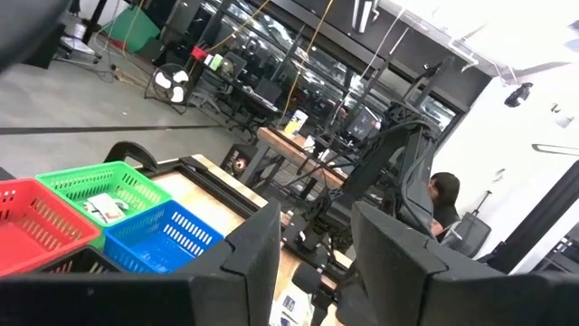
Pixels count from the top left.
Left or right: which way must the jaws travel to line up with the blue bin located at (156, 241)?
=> To grasp the blue bin, the jaws have to slide left.
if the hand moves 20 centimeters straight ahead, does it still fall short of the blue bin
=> Yes.
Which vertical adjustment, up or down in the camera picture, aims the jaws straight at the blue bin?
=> To point right at the blue bin, the image-frame shift for the gripper is down.
